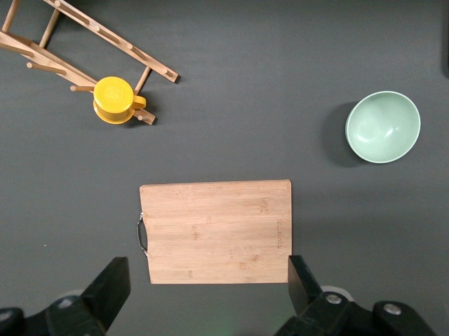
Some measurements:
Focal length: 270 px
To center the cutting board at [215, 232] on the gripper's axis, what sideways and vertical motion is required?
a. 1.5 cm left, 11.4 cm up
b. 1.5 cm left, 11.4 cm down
b. 1.5 cm left, 11.4 cm down
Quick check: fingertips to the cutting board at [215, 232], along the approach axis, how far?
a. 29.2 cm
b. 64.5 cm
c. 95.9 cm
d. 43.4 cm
d. 43.4 cm
